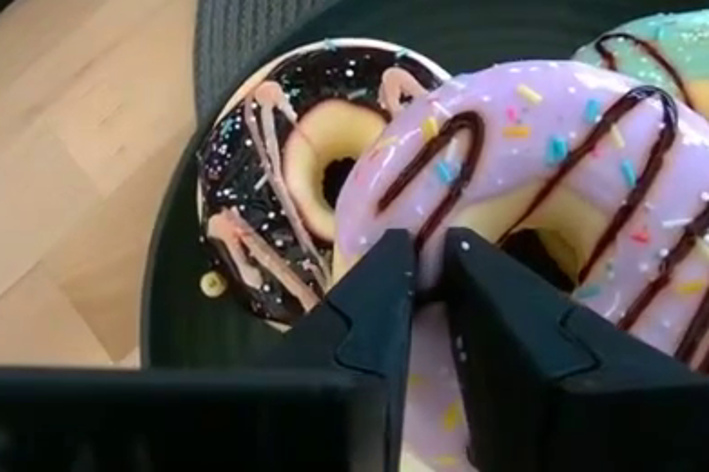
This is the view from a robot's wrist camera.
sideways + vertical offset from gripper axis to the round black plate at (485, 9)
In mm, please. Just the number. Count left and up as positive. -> (-28, 36)
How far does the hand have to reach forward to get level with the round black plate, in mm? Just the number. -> 86
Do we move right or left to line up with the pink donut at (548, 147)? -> right
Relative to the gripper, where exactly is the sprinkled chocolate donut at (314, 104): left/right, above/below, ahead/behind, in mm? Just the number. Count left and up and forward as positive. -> (22, 15, 55)
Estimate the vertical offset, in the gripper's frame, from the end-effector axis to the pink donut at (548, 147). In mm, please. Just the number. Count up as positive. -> 21
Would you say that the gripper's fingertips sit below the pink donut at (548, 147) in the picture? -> yes
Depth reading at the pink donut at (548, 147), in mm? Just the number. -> 103
